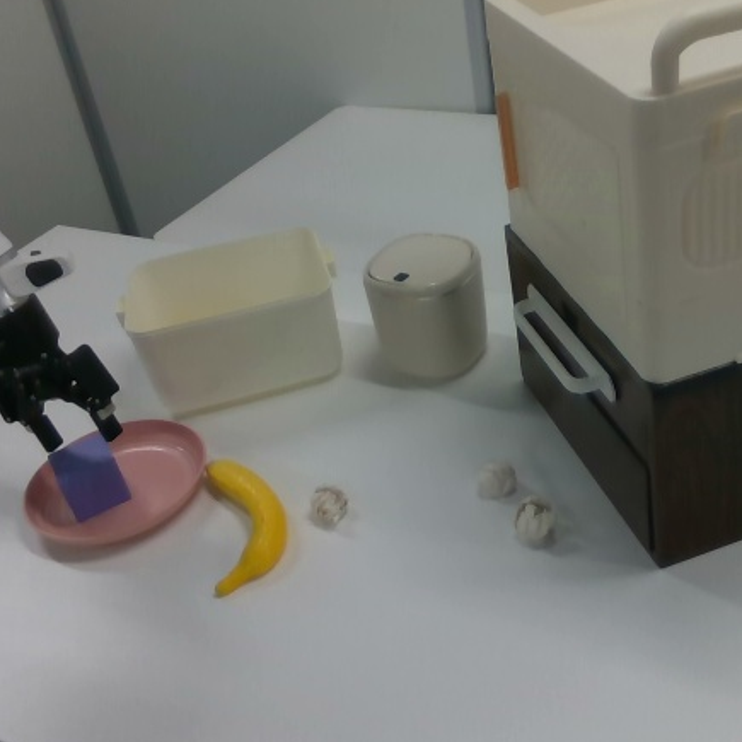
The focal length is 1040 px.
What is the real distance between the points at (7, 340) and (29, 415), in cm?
11.3
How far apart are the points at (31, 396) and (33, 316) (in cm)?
9.8
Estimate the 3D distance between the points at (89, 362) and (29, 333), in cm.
6.3
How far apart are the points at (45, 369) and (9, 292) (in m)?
0.089
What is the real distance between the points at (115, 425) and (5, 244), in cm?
21.2
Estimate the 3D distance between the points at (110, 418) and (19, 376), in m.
0.103
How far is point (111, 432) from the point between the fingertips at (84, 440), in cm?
5.4
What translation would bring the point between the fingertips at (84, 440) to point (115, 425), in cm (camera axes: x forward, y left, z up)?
-3.0, -4.3, 1.9
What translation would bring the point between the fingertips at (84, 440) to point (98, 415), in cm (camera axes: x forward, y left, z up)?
-4.1, -2.9, 3.0
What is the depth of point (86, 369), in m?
1.041
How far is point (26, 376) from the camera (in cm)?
107.0
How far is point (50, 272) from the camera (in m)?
1.027
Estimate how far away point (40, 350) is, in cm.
103.9
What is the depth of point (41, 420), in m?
1.120
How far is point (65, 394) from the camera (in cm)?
105.5
